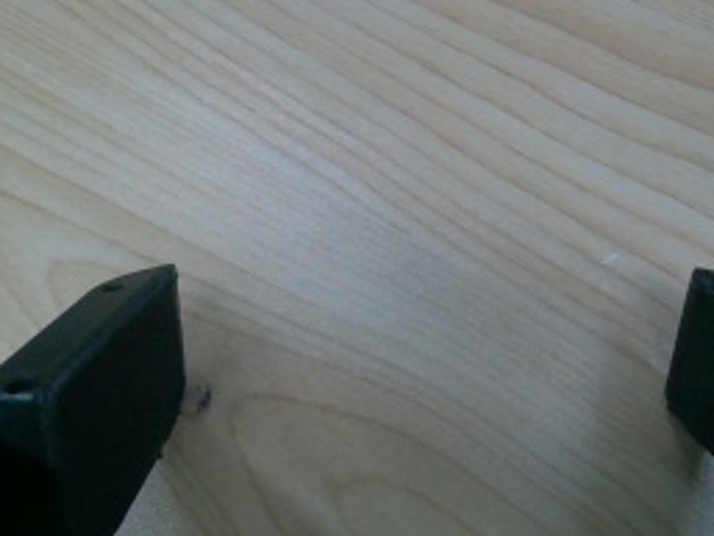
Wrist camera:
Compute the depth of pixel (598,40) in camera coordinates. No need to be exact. 138 millimeters
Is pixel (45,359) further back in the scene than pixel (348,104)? no
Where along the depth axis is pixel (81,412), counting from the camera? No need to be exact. 63 millimeters
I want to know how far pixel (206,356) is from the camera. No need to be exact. 103 millimeters
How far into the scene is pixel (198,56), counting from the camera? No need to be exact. 138 millimeters
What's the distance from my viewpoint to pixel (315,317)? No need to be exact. 106 millimeters
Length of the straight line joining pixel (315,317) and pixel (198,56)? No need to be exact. 71 millimeters
